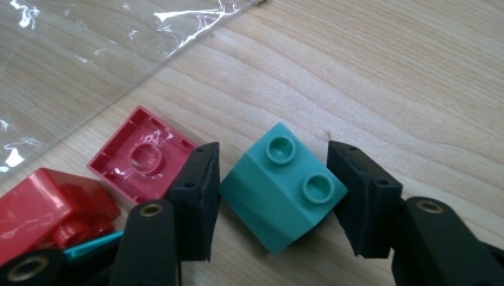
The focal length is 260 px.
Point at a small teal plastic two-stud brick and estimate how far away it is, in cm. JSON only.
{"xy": [281, 190], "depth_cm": 7.5}
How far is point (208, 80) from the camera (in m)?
0.12
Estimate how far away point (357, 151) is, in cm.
8.5
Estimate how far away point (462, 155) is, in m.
0.11
